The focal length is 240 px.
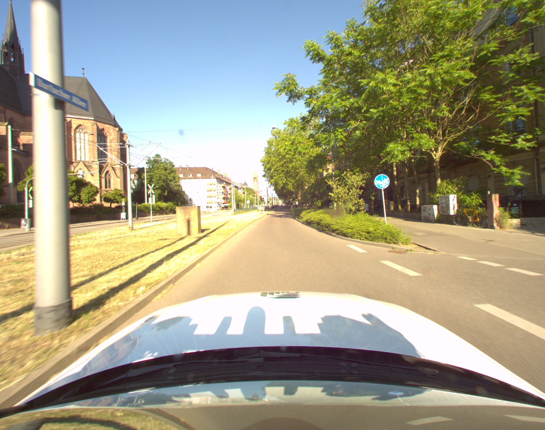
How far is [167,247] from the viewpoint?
31.7 ft

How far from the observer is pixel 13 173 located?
28.6m

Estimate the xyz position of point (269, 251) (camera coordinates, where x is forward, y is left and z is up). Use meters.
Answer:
(7.96, 0.09, -1.18)

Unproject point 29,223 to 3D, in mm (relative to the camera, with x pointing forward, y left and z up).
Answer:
(24563, 24238, -747)

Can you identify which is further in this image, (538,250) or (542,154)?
(542,154)

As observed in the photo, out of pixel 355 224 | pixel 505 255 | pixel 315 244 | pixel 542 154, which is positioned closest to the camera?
pixel 505 255

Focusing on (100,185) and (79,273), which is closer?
(79,273)

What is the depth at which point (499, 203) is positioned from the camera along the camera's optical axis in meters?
10.4

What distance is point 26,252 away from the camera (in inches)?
436

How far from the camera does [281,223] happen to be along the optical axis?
21.8 meters

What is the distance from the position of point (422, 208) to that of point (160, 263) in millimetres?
15336

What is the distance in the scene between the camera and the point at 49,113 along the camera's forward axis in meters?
2.97

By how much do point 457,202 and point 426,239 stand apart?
6152 millimetres

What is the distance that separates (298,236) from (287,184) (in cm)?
3971

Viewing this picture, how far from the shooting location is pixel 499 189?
16.6 meters

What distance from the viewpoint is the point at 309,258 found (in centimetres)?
684

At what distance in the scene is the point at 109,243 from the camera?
12803mm

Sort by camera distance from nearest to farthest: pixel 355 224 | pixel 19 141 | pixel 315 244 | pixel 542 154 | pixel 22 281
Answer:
pixel 22 281
pixel 315 244
pixel 355 224
pixel 542 154
pixel 19 141

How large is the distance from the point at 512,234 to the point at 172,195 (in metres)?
81.5

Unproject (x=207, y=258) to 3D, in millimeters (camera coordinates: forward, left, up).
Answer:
(7109, 1883, -1249)

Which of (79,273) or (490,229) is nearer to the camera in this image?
(79,273)

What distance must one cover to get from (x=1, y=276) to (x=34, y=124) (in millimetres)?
6203

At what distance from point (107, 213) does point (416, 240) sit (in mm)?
47230
